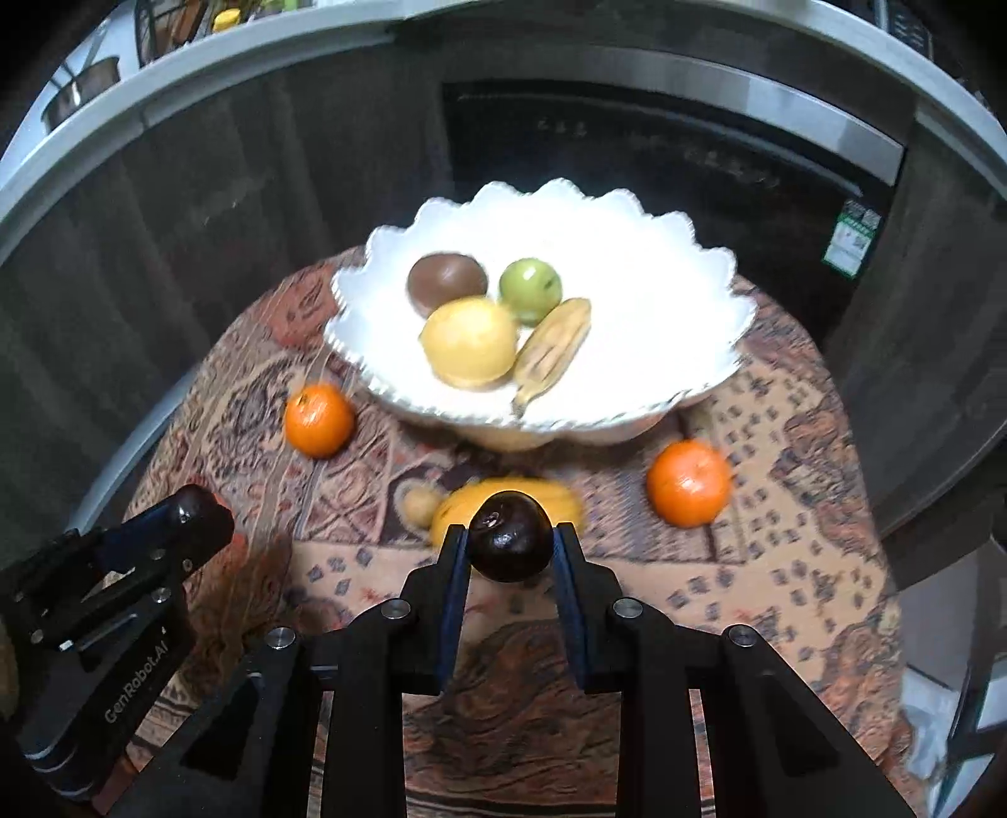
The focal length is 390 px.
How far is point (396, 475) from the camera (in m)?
0.23
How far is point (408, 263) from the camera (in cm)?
29.6
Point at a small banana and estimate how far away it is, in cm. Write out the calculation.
Position in the image: (554, 350)
Endpoints: (528, 339), (568, 366)
Size in the image = √((568 − 528)² + (366 − 339)²) = 48 px
Physical size ≈ 3.1 cm
Distance from the camera = focal length × physical size ÷ size in the image = 390 × 3.1 ÷ 48 = 25.2 cm
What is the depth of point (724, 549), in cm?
18.5
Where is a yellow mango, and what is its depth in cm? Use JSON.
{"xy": [460, 510], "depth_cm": 17.8}
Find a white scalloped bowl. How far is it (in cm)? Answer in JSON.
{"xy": [661, 277], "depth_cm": 28.1}
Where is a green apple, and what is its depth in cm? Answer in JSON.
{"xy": [530, 290], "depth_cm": 25.8}
